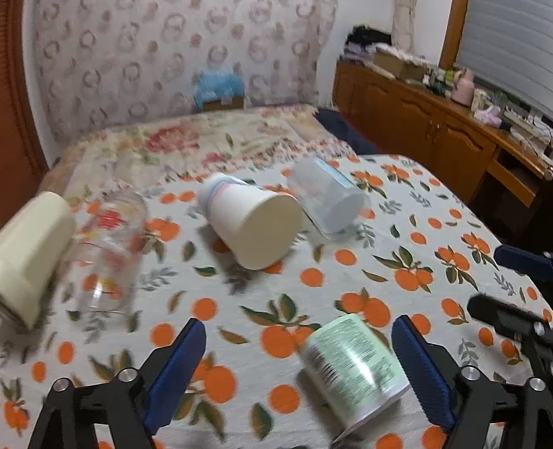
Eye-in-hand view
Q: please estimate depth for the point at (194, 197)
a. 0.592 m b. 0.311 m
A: b. 0.311 m
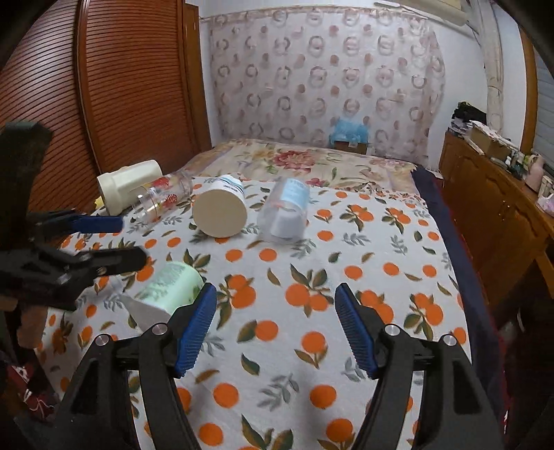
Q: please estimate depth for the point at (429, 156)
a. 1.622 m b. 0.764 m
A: a. 1.622 m
